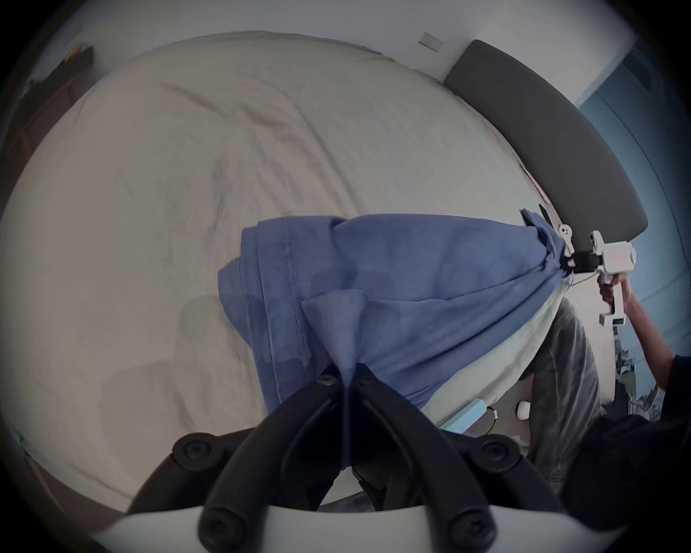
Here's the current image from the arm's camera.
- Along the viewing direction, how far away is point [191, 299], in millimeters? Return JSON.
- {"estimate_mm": 105}
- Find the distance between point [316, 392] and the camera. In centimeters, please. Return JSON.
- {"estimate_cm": 7.7}
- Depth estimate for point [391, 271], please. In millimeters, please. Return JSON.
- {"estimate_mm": 166}
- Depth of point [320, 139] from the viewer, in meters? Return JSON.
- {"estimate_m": 0.194}
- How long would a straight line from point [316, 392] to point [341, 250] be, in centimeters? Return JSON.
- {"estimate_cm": 10.2}
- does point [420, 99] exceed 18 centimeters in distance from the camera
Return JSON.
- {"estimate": true}
